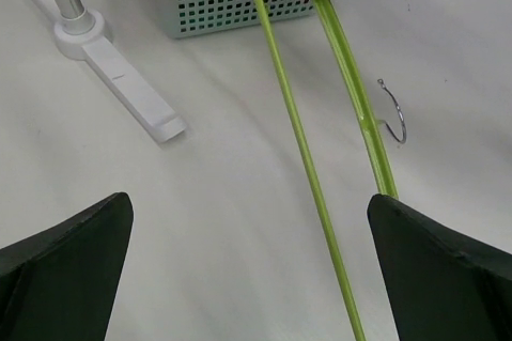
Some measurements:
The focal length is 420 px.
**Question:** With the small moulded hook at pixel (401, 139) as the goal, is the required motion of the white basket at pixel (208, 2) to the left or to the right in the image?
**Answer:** Right.

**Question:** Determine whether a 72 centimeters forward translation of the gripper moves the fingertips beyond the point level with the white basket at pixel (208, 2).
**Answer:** Yes.

